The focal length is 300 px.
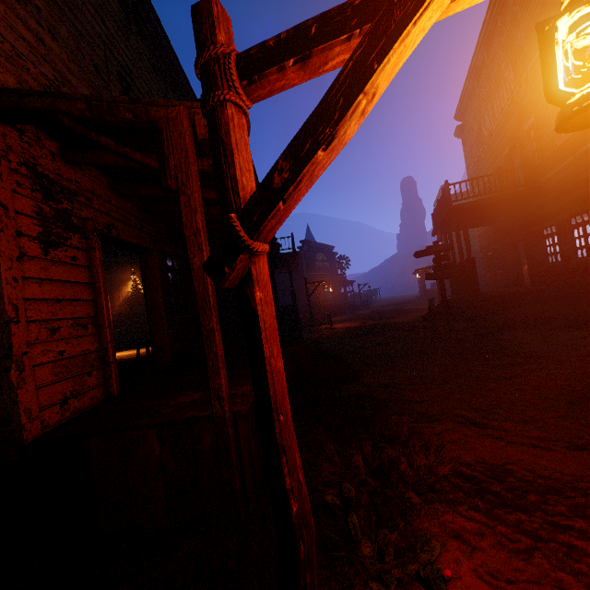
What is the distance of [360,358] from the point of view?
865cm

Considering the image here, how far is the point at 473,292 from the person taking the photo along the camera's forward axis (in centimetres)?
1212

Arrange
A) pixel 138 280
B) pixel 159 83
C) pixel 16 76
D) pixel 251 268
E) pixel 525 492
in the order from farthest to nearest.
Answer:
pixel 138 280 > pixel 159 83 > pixel 16 76 > pixel 525 492 > pixel 251 268

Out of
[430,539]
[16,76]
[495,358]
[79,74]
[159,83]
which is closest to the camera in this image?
[430,539]

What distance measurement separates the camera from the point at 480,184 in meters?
18.1

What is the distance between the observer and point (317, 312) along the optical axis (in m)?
27.2

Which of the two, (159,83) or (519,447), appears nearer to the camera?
(519,447)

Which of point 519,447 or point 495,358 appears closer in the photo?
point 519,447

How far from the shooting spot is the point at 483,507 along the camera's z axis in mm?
2420

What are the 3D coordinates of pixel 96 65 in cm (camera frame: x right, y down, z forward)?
(-315, -363, 467)

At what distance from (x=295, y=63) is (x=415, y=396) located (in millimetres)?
5064

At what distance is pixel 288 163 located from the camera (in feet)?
3.87

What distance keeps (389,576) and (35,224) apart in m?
4.25

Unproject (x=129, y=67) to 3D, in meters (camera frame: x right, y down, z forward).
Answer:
(-3.26, -4.48, 5.82)

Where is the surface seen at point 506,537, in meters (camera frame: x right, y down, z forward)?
(1.51, 1.73, 2.11)

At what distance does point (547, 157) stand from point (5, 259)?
47.8 feet

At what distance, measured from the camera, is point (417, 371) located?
6426 millimetres

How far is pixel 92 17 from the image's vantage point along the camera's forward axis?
4773mm

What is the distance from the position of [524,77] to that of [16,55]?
15.1 m

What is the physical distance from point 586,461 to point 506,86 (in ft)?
51.7

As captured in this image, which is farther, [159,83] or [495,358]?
[159,83]

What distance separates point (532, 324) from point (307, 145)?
37.6 ft

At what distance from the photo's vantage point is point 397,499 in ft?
7.56
